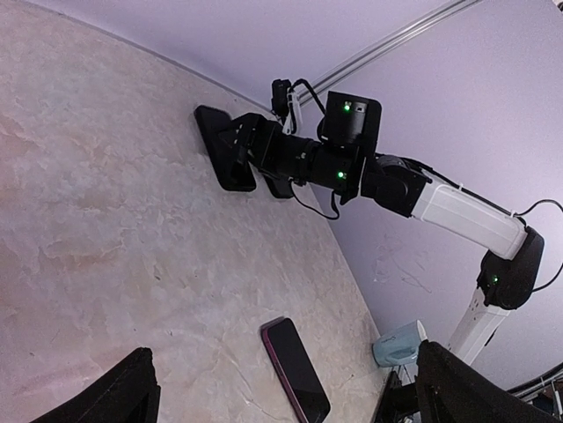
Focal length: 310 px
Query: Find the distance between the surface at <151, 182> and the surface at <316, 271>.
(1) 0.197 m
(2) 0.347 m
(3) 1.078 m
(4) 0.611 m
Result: 2
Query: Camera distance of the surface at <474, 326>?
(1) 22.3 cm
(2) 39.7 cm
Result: 2
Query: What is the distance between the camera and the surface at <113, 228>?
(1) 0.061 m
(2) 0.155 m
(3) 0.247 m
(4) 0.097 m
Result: 3
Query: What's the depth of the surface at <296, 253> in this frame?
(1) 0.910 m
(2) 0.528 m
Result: 2
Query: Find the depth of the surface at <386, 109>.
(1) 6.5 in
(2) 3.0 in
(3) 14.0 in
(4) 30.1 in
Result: 4
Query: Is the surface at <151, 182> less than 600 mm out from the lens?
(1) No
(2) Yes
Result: 2
